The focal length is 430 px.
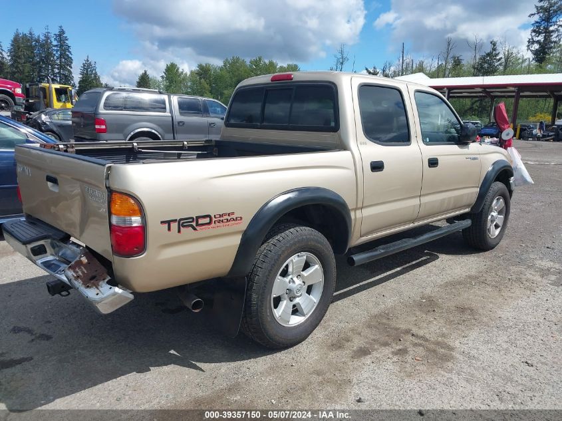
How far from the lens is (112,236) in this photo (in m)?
2.42

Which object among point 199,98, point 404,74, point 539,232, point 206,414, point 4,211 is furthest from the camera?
point 404,74

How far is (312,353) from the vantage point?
3178mm

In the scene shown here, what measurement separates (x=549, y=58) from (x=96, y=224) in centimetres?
8303

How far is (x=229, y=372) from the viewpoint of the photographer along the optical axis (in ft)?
9.56

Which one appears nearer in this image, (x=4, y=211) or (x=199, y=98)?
(x=4, y=211)

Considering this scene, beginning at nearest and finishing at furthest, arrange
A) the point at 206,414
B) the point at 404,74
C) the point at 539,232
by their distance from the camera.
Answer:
1. the point at 206,414
2. the point at 539,232
3. the point at 404,74

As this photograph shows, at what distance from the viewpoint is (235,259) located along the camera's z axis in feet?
9.15

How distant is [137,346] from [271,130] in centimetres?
232

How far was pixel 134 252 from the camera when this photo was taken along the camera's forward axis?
7.87 feet

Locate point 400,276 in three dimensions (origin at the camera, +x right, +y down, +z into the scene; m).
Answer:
(1.30, 0.72, 4.72)

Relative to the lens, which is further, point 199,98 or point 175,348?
point 199,98

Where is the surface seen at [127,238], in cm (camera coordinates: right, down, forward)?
(-85, 15, 238)

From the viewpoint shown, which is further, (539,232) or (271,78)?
(539,232)

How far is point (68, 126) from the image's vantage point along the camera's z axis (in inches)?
610

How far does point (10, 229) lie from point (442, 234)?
4020 millimetres

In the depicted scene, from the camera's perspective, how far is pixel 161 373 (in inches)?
114

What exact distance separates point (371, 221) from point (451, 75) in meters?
76.1

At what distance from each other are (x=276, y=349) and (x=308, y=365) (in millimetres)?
281

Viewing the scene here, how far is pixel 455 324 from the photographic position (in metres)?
3.64

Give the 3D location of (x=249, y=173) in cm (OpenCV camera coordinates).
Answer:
(-21, -24, 279)

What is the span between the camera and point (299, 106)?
13.3 ft

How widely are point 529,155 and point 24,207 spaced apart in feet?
70.9
